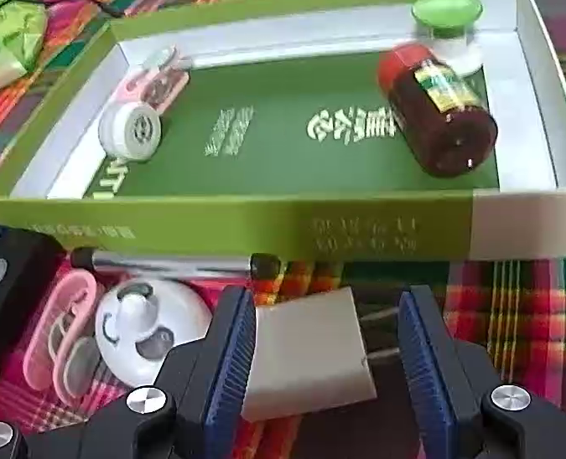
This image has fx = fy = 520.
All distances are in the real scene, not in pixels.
The straight-line distance between point (73,150) and point (275,25) is 13.0 cm.
In camera coordinates, point (73,150) has a depth of 26.3 cm.
The camera sees point (266,365) at a depth of 14.1 cm.
The picture puts point (462,236) at a depth of 15.4 cm.
